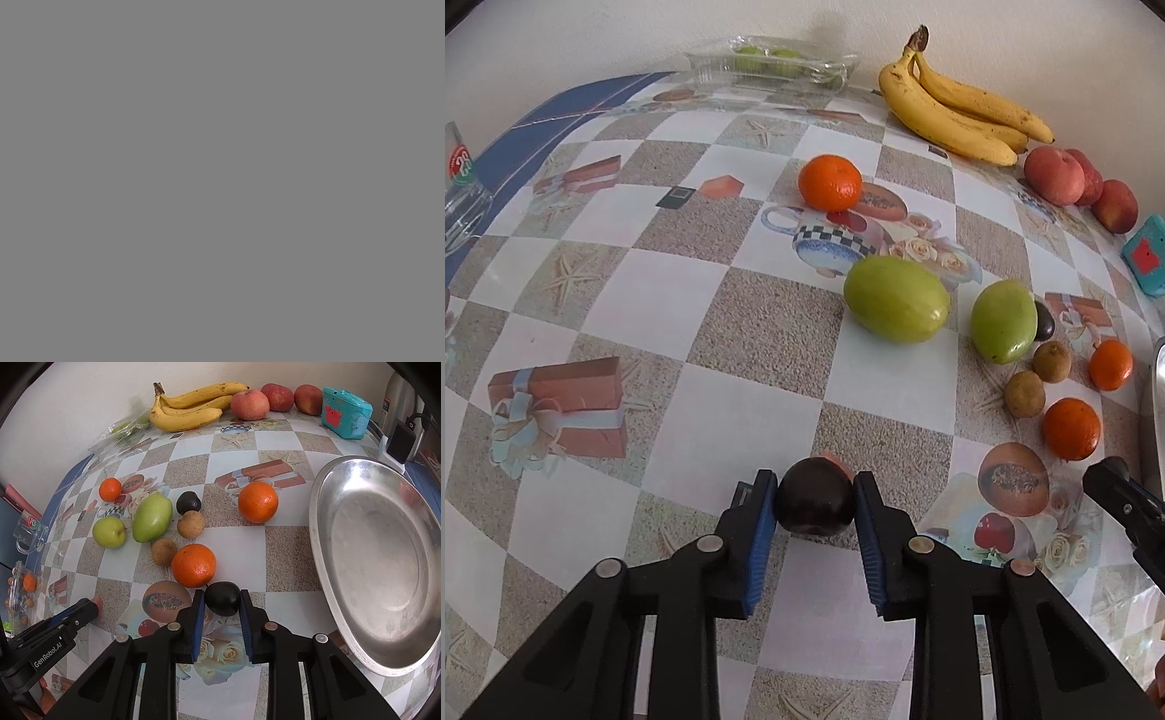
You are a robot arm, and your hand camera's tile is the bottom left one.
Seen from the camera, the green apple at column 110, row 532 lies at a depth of 15.6 cm.
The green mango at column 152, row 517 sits 14.6 cm from the camera.
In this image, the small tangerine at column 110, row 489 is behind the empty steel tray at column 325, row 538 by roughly 7.7 cm.
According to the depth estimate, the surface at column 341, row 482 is 13.9 cm from the camera.
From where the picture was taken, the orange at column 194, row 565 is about 12.0 cm away.
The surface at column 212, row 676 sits 10.8 cm from the camera.
